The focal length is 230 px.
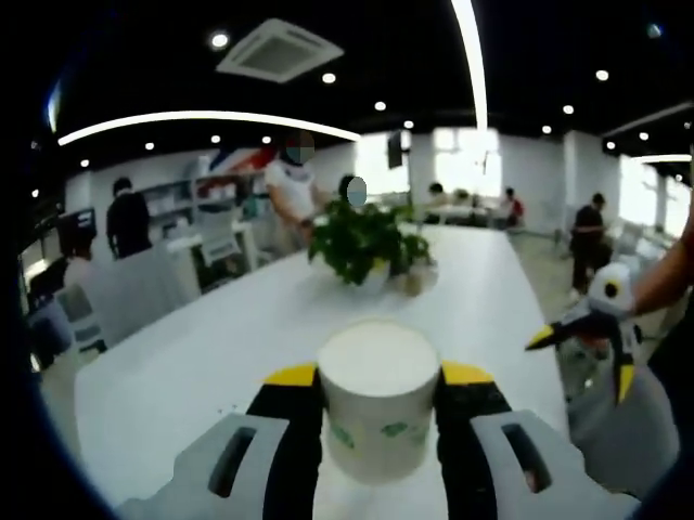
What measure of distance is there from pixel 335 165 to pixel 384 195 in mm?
1782

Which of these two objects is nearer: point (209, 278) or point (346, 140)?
point (209, 278)

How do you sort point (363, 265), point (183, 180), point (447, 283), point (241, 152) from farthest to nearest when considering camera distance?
point (241, 152), point (183, 180), point (447, 283), point (363, 265)

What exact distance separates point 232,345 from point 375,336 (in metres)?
0.57

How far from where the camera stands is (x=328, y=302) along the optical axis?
0.73m

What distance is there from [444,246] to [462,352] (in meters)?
0.91

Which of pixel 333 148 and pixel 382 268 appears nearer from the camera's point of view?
pixel 382 268

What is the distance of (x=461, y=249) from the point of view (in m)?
1.20

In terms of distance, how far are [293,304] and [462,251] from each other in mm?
895

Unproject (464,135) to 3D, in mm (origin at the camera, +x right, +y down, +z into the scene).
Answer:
(2192, -3036, 4433)

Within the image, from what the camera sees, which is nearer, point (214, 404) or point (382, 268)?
point (214, 404)

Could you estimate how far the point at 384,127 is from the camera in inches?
197.21

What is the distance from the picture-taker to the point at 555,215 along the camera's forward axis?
3807mm

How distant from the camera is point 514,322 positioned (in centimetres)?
54.2

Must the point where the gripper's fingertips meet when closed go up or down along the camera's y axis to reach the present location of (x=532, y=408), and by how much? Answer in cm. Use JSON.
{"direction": "down", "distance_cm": 20.7}

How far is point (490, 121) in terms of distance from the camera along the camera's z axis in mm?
4011

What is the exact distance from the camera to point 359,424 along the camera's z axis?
77mm

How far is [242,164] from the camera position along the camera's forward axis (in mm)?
4507

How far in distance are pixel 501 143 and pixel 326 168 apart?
455.2 cm

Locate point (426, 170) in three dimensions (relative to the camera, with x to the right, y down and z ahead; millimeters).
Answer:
(1352, -2300, 5105)

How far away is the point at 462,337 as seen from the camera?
1.693ft

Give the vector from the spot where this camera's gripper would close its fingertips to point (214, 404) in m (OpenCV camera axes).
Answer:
(-0.308, 0.224, 0.193)

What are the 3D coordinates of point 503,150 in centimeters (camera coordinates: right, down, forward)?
(300.7, -262.7, 409.5)

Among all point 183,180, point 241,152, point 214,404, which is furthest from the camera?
point 241,152

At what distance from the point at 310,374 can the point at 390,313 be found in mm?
572

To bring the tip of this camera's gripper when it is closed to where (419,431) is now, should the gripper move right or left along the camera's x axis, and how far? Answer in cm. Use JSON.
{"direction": "right", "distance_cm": 2.5}

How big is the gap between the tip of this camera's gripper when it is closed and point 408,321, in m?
0.50
